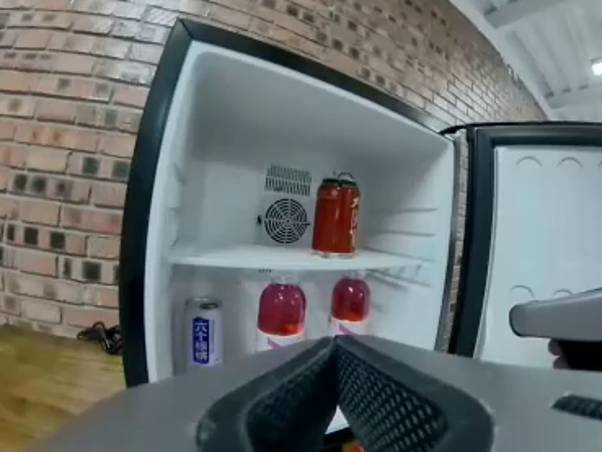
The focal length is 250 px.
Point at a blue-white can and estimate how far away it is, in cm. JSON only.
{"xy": [201, 310], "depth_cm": 26.6}
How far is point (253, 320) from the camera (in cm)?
40.8
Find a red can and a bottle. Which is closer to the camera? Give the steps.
Red can: pixel (335, 227), depth ≈ 34.5 cm
Bottle: pixel (281, 307), depth ≈ 30.1 cm
Depths: 30.1 < 34.5
Answer: bottle
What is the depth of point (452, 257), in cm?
35.2
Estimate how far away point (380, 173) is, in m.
0.486
